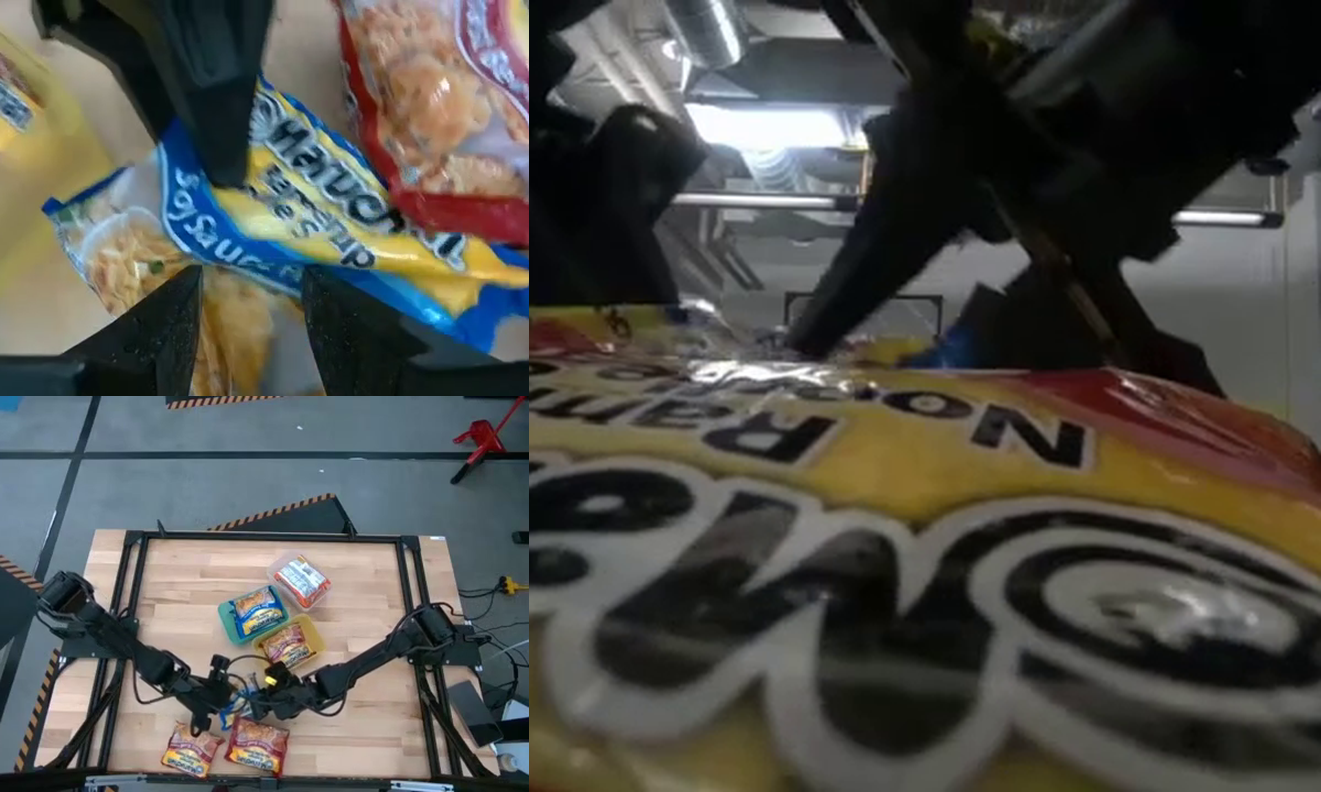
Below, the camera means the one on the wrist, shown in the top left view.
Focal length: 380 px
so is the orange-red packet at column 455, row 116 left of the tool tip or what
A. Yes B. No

B. No

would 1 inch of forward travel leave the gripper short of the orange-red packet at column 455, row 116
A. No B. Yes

B. Yes

